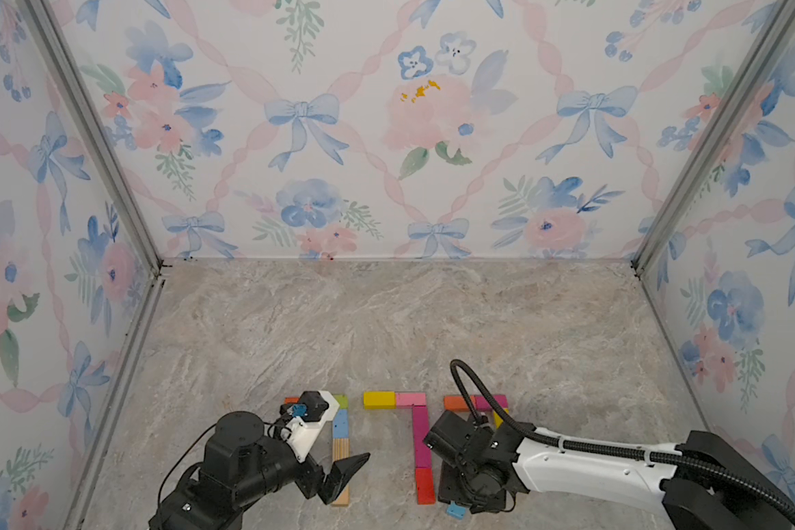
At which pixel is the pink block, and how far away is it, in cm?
(404, 399), 99.4 cm
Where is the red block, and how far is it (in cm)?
(424, 477), 89.6 cm
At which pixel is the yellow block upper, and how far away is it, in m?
(371, 400), 0.994 m
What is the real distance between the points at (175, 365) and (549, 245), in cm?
90.4
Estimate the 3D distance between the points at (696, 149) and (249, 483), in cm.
104.6
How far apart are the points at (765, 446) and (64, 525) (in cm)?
123.4
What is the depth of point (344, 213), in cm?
117.6
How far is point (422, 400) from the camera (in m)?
0.989
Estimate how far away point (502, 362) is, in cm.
106.3
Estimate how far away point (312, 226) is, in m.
1.197
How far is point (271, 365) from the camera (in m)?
1.052
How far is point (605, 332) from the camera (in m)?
1.112
